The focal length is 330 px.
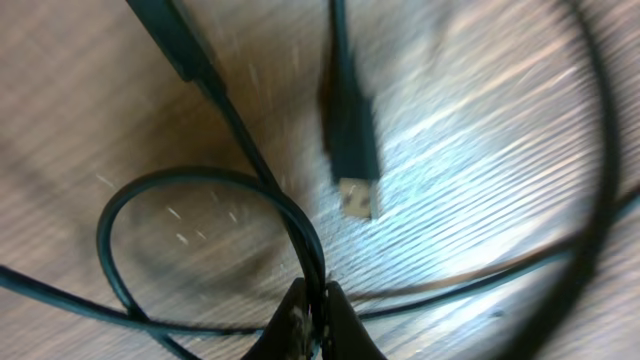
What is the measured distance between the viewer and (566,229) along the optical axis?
0.121 m

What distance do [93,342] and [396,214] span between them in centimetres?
13.3

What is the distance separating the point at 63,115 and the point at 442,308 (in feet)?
0.493

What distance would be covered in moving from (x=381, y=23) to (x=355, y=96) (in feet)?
0.066

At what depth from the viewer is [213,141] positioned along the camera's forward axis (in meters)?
0.099

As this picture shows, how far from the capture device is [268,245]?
11.6cm

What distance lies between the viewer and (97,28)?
0.084m

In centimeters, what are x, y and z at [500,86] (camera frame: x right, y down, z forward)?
(5.4, -2.8, 9.6)

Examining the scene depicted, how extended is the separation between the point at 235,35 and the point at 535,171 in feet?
0.343

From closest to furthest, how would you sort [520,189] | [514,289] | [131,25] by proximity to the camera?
[131,25] → [520,189] → [514,289]

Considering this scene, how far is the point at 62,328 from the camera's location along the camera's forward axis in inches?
5.03

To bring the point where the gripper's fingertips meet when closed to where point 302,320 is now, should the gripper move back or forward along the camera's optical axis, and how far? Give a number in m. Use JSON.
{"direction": "back", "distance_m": 0.026}

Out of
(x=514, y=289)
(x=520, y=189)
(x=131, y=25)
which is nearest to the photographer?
(x=131, y=25)

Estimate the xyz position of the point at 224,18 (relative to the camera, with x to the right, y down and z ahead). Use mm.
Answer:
(-25, -43, 85)

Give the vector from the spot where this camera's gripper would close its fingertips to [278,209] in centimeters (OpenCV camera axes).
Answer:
(-1.3, -2.4, 1.3)

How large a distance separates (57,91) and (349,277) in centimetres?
11.1

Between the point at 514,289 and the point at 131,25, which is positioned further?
the point at 514,289

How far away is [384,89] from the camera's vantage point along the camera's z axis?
0.311 ft

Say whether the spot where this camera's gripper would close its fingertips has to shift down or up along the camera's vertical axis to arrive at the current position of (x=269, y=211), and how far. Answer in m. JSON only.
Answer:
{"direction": "up", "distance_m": 0.023}

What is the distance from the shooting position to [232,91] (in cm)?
9.3

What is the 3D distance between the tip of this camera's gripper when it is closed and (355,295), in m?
0.038

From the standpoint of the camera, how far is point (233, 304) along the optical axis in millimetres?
127

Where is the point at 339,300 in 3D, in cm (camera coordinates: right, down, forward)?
(0.4, 2.8, 7.7)

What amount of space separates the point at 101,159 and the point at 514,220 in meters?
0.141

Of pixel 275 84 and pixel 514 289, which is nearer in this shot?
pixel 275 84

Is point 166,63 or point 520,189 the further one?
point 520,189

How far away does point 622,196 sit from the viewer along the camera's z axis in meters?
0.116
